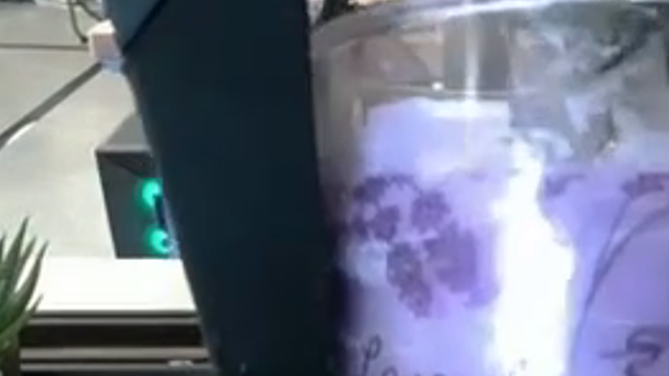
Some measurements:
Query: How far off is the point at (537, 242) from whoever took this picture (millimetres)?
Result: 47 millimetres
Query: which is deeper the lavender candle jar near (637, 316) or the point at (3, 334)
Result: the point at (3, 334)
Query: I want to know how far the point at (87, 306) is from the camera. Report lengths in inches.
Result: 25.7 inches
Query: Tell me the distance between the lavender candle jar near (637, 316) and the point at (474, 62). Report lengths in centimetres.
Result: 1.8 centimetres
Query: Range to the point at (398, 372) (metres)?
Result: 0.053 metres
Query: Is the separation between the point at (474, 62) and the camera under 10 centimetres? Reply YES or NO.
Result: YES
